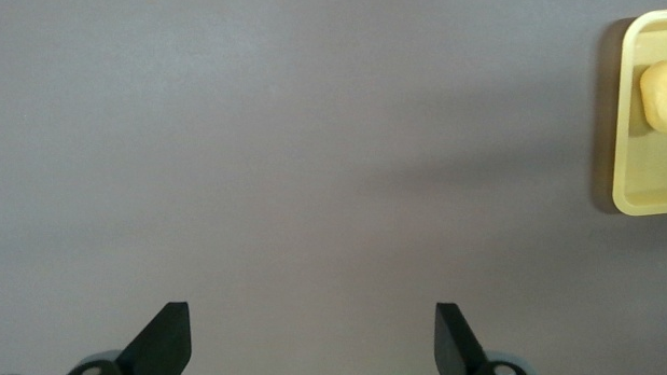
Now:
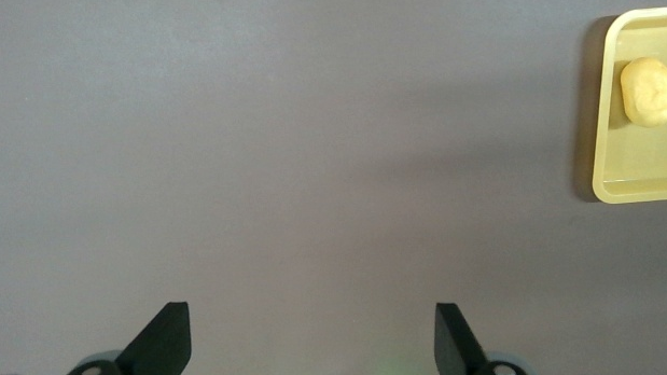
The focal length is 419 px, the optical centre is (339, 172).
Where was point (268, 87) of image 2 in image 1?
[271, 100]
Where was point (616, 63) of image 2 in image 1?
[635, 67]
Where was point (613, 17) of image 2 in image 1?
[631, 20]
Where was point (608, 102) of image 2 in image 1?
[627, 109]
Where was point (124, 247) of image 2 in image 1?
[125, 266]
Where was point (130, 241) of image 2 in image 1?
[132, 260]
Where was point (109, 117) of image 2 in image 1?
[108, 134]
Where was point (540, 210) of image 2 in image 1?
[557, 223]
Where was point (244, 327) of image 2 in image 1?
[249, 347]
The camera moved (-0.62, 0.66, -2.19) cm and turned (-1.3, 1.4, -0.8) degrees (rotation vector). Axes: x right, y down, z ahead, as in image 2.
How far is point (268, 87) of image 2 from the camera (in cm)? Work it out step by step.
Match in image 1: (271, 100)
Lens distortion: small
Without the rotation = (271, 100) rotated by (1.3, -1.4, 0.8) degrees = (261, 89)
Shift in x = 261 - 268 = -7 px, too small to triangulate
Estimated depth ~ 55.2 cm
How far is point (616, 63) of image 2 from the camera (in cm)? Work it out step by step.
Match in image 1: (635, 67)
Lens distortion: small
Without the rotation = (635, 67) rotated by (1.3, -1.4, 0.8) degrees = (623, 63)
Shift in x = 623 - 616 = 7 px, too small to triangulate
Estimated depth ~ 56.2 cm
